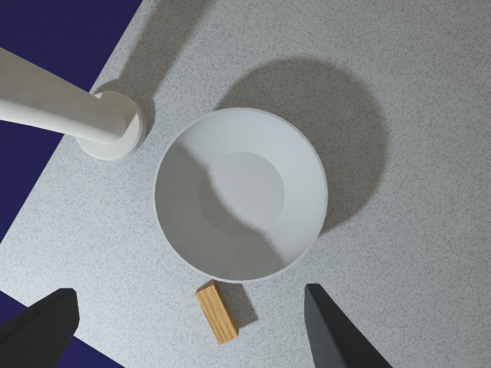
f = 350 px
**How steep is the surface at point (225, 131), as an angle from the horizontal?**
45 deg.

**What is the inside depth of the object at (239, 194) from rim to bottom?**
57mm.

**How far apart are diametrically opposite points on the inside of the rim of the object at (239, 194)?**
195mm.

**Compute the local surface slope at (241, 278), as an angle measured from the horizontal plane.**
80 deg.

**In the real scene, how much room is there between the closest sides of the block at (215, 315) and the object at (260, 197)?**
26mm.

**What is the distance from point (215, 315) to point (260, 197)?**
157mm.

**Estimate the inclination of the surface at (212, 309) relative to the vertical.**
90 deg.

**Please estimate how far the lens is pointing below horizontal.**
88 deg.

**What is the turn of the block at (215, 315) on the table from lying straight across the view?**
64 deg.

